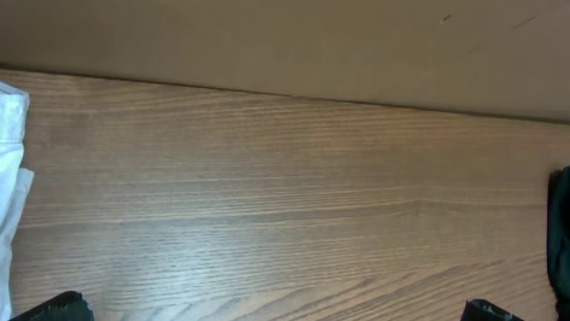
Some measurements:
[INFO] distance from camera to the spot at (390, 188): 22.6 inches
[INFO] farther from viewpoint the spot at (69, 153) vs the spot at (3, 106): the spot at (69, 153)
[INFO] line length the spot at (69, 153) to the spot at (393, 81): 15.8 inches
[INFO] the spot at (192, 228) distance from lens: 16.9 inches
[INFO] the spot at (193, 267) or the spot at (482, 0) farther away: the spot at (193, 267)
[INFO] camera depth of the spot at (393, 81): 20.9 inches
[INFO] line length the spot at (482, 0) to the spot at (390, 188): 11.2 inches
